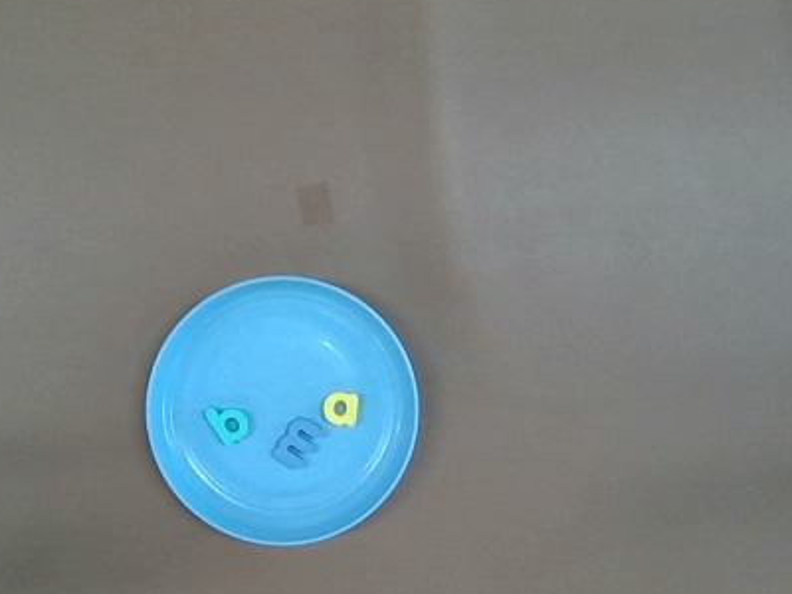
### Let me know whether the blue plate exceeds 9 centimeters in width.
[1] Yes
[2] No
1

